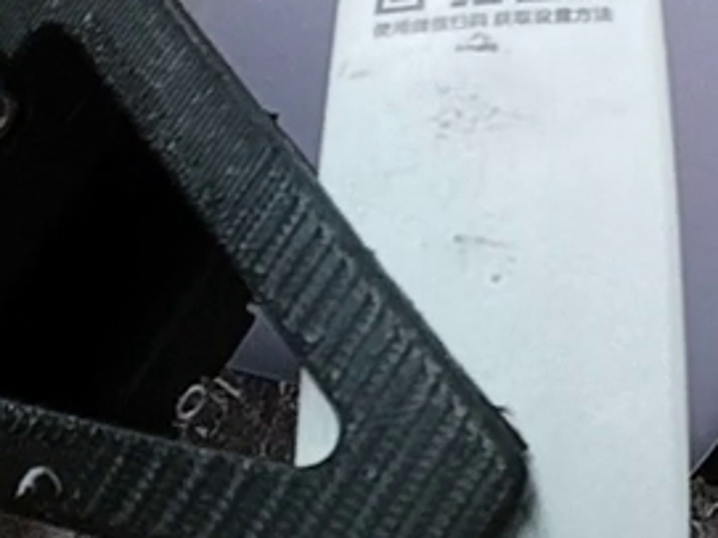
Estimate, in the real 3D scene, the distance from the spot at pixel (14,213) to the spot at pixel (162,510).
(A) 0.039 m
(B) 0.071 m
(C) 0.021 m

(A)

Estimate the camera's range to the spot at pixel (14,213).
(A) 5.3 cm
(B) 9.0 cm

(B)

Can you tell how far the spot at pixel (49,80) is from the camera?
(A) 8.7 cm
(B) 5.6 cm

(A)

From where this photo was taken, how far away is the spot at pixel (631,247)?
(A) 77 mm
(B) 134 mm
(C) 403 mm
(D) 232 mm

(A)

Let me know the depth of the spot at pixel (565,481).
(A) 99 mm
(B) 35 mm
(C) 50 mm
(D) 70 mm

(D)

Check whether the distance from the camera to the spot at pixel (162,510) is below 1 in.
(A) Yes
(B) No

(B)

